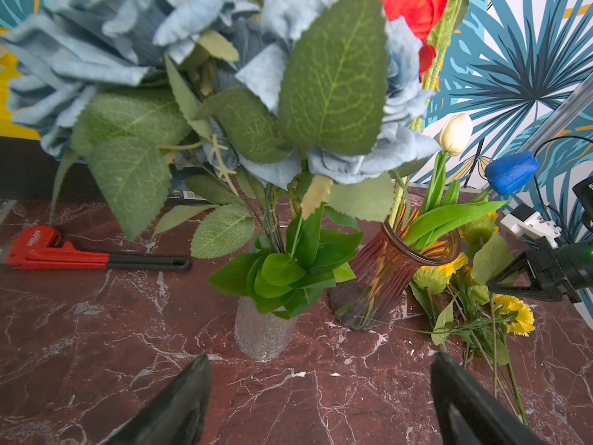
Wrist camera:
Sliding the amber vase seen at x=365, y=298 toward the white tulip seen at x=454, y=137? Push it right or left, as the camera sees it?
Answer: Right.
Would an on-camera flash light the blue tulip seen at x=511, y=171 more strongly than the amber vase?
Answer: Yes.
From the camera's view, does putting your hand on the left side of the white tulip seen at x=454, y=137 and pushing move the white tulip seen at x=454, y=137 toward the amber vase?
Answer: No.
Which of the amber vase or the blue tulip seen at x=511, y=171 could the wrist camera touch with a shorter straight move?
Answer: The blue tulip.
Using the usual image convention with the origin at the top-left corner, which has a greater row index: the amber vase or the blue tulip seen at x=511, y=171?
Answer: The amber vase.
